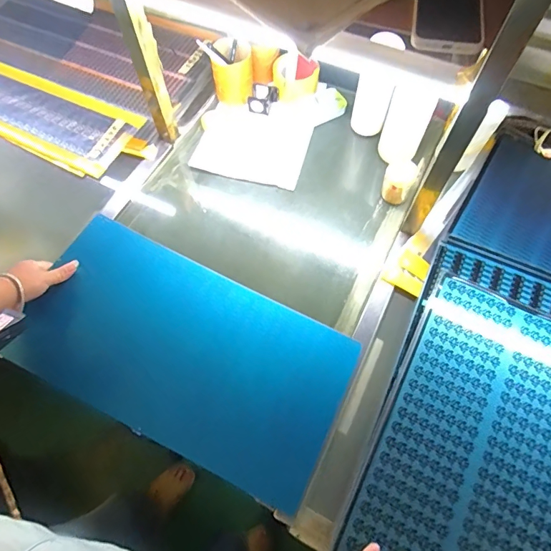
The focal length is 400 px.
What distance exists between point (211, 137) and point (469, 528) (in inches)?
31.56

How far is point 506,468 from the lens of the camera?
550mm

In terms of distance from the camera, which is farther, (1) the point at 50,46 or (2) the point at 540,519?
(1) the point at 50,46

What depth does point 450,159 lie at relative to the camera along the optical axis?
0.54 m

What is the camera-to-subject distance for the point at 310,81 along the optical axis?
2.793 ft

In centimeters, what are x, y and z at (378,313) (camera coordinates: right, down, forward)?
(17.0, 6.2, 66.0)

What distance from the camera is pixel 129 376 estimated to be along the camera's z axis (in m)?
0.62

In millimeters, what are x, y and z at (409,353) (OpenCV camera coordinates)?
(206, 121, 617)

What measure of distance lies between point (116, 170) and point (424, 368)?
67.0cm

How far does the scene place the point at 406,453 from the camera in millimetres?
560

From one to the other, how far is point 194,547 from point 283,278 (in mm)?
880

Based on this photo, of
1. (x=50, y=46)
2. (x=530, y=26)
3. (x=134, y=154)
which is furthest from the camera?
(x=50, y=46)

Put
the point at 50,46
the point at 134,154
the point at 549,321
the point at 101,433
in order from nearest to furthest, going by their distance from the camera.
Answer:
the point at 549,321 → the point at 134,154 → the point at 50,46 → the point at 101,433

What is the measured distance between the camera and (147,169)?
0.80 metres

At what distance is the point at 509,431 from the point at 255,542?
856mm

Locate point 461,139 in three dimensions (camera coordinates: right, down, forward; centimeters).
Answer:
(23.9, -17.5, 51.4)

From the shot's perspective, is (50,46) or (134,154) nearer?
(134,154)

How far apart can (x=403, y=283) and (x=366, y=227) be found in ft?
0.41

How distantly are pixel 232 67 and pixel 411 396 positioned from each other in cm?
69.8

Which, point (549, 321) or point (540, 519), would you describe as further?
point (549, 321)

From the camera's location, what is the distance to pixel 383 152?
0.79 m

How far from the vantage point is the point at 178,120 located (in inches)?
33.15

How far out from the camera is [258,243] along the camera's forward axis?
0.73 meters
